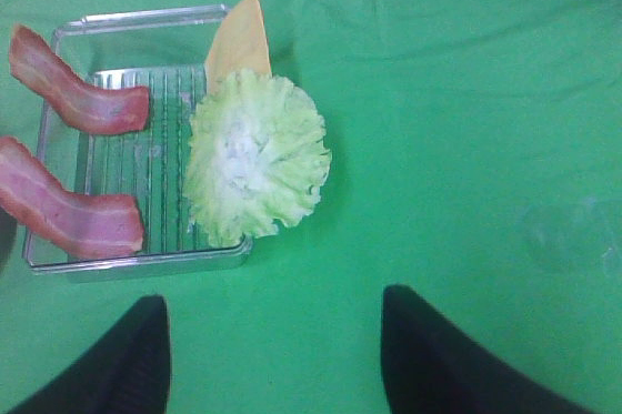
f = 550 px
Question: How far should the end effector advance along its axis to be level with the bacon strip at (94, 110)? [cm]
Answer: About 30.6 cm.

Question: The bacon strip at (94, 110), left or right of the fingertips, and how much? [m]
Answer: Left 0.121 m.

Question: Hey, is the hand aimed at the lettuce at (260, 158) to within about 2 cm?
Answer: No.

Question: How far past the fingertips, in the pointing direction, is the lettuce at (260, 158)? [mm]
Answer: About 217 mm.

